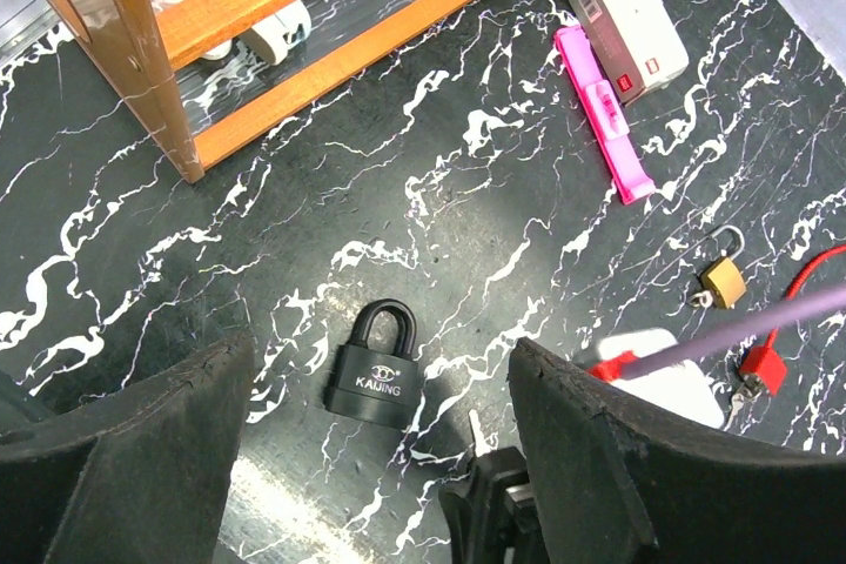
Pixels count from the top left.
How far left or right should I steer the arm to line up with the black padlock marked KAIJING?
Left by 0.5 centimetres.

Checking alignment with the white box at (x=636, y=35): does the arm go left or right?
Right.

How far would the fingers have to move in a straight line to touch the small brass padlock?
42.2 centimetres.

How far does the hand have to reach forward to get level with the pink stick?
30.5 centimetres.

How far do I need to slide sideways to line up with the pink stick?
Right by 18.9 centimetres.

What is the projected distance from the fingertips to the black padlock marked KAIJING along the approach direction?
9.3 centimetres.

